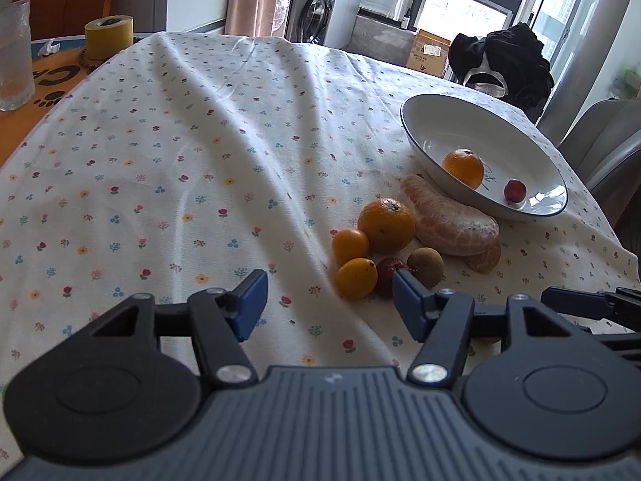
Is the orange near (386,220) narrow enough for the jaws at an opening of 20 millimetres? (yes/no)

No

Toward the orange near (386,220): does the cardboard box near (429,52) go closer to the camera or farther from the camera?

closer

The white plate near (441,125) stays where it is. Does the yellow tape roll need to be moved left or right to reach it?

right

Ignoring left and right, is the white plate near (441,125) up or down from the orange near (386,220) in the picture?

up

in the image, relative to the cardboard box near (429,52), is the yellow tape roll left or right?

left

